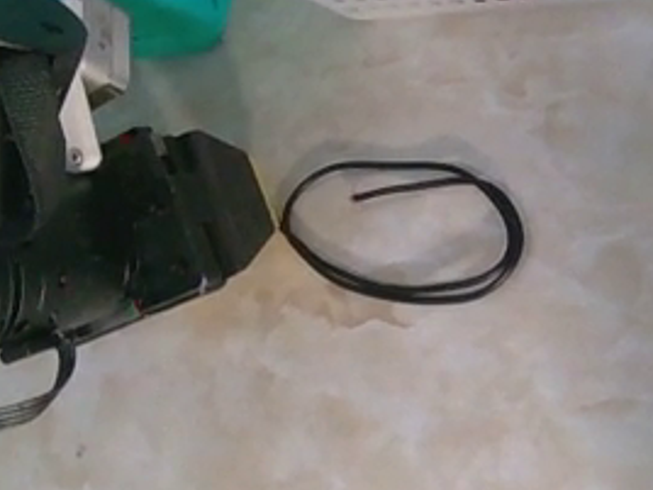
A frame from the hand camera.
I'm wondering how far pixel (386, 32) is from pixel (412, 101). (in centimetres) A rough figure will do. The estimated distance from pixel (386, 32) to pixel (412, 101) is 4 cm.
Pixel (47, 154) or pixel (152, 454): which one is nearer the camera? Between pixel (47, 154) and pixel (152, 454), the one more in the foreground is pixel (47, 154).
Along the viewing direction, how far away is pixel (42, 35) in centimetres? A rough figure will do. The depth of pixel (42, 35) is 27 cm.
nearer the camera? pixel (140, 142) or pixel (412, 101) Comparing how far pixel (140, 142) and pixel (412, 101) are from the camera, the nearer is pixel (140, 142).
